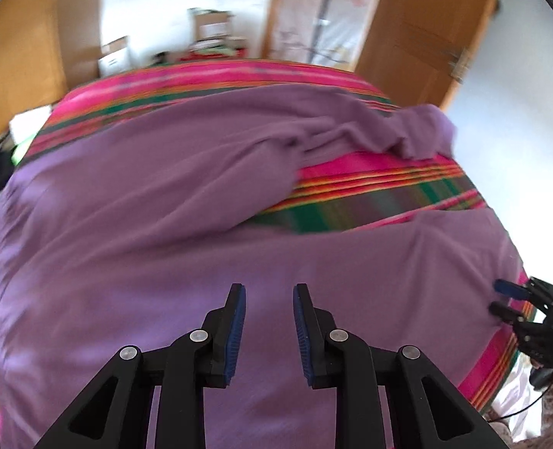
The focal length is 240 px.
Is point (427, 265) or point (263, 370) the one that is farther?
point (427, 265)

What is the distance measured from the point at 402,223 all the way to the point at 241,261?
7.05 inches

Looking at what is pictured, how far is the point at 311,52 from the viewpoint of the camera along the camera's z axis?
1.47 m

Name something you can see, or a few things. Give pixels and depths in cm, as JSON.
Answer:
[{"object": "flat purple cloth", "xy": [158, 234], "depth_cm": 15.9}]

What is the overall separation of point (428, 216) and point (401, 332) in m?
0.16

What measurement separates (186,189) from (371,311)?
0.18 meters

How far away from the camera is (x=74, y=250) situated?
0.14 metres

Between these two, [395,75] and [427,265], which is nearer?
[427,265]

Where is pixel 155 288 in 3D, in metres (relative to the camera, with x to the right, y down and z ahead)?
(-0.085, 0.045, 0.147)

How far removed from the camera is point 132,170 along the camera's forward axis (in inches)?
7.67

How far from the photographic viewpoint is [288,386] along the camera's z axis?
0.13 m

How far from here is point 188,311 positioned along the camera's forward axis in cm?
14.4

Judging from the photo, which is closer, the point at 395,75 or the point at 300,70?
the point at 300,70

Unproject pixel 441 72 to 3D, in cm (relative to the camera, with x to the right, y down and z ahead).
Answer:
(82.1, -75.6, 77.7)

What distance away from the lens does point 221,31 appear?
0.91m

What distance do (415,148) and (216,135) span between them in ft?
1.02

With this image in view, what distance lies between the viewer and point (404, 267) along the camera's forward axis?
197 millimetres

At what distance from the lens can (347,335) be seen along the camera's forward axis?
75 mm
